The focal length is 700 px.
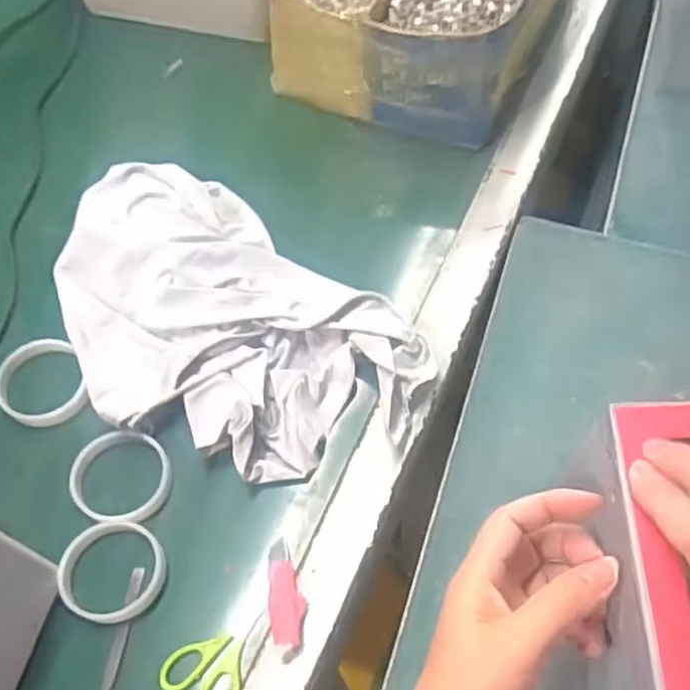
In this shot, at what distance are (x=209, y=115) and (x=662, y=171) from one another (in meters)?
0.51

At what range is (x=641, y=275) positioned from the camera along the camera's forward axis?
716mm

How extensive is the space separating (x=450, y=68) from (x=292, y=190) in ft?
0.70

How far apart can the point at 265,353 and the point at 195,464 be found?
0.12m

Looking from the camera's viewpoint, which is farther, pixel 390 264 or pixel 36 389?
pixel 390 264

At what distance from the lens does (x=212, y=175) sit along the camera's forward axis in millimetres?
839

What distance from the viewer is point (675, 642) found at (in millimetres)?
235

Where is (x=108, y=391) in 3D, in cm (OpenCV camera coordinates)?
(-21.2, 4.7, 65.9)

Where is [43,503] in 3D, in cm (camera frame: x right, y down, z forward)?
(-25.9, 14.0, 61.4)

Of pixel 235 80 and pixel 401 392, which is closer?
pixel 401 392

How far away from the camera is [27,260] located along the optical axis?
76.5 cm

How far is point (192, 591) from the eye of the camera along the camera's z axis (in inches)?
22.07

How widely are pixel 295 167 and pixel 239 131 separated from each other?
0.07 m

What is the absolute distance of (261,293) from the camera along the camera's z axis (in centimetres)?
69.1

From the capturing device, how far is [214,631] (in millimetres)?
540

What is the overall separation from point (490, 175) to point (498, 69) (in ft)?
0.32

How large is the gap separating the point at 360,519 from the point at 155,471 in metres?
0.19

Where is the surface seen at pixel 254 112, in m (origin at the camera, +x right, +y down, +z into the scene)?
(-0.097, -0.253, 0.874)

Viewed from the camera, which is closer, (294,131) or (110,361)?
(110,361)

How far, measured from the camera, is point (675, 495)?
0.813 ft

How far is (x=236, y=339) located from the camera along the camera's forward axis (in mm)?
655

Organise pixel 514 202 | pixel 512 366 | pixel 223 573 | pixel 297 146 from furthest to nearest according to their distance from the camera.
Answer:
pixel 297 146, pixel 514 202, pixel 512 366, pixel 223 573

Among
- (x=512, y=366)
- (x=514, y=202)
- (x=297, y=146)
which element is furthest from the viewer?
(x=297, y=146)
